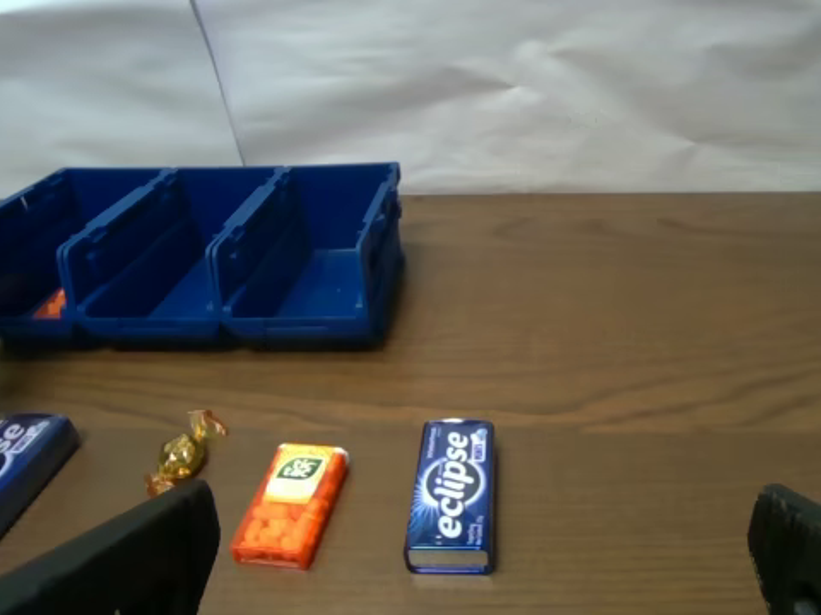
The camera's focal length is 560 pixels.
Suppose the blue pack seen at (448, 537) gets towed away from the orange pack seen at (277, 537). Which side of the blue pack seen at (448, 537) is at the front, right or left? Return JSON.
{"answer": "right"}
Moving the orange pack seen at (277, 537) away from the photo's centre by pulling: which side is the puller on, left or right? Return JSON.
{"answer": "left"}
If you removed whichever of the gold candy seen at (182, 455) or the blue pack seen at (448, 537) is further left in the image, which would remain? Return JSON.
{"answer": "the blue pack"}
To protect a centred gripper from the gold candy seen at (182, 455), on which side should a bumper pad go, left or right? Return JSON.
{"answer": "left"}
